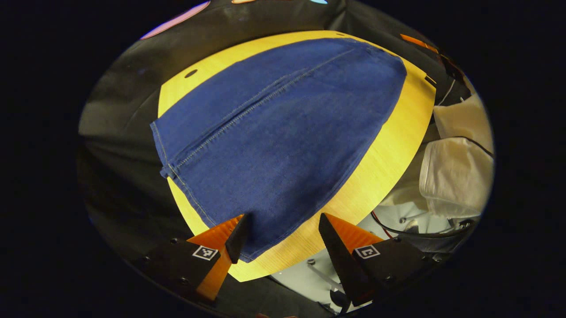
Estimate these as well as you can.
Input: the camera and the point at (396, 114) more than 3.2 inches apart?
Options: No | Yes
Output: Yes
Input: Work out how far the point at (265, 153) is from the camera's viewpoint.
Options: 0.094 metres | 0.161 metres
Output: 0.161 metres
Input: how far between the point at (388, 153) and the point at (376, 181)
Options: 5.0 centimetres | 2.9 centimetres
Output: 5.0 centimetres
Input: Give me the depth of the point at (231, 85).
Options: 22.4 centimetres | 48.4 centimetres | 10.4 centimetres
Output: 22.4 centimetres
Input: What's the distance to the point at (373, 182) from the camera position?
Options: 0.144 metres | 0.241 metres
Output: 0.144 metres
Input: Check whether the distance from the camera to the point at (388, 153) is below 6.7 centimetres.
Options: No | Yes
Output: No
